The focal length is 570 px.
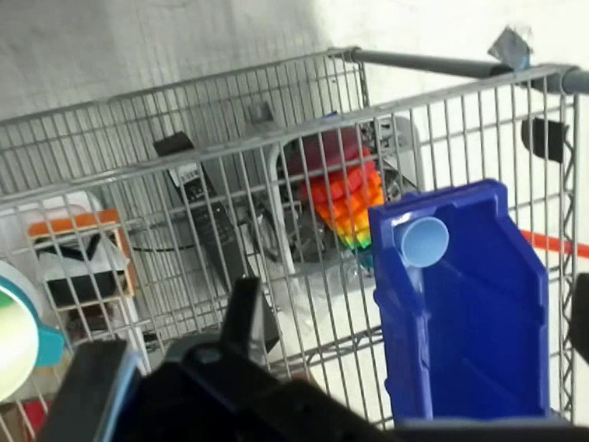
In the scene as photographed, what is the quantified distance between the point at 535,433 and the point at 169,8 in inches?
45.30

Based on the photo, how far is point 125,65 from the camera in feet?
3.69

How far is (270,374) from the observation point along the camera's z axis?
111 mm

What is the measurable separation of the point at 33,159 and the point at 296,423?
115.8 centimetres

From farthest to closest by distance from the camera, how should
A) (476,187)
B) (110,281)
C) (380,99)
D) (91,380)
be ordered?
(380,99) > (110,281) > (476,187) > (91,380)

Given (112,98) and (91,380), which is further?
(112,98)

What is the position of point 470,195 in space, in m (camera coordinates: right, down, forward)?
(0.168, -0.024, 0.538)

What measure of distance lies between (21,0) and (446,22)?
0.86 meters

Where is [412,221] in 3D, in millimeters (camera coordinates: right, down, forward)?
(117, 1, 558)

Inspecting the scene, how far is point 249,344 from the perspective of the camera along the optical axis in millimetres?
125

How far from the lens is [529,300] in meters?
0.57

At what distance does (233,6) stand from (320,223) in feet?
1.56

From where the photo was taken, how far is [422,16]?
4.173 ft

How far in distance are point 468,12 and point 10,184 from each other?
3.406 ft

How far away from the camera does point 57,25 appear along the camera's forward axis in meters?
1.08

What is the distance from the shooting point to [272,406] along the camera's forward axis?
9.7 centimetres

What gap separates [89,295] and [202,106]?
0.46 m

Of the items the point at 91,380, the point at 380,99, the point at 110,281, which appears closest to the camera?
the point at 91,380

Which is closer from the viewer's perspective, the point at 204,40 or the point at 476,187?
the point at 476,187

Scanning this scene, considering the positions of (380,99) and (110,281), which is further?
(380,99)

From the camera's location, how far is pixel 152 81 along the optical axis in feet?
3.77

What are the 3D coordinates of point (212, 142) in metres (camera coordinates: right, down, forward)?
(-0.169, -0.164, 1.204)

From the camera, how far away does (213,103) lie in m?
1.18
